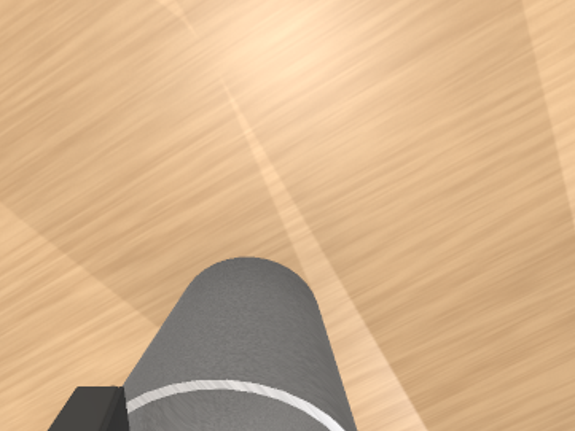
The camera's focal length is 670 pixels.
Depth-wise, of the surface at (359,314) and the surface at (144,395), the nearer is the surface at (144,395).
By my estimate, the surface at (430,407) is 30.0 centimeters from the camera.
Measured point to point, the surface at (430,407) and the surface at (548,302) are 7.1 centimeters apart.
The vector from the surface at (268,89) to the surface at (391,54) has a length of 4.6 centimeters.
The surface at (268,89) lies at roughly 24.9 centimeters from the camera.
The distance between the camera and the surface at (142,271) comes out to 27.7 centimeters.
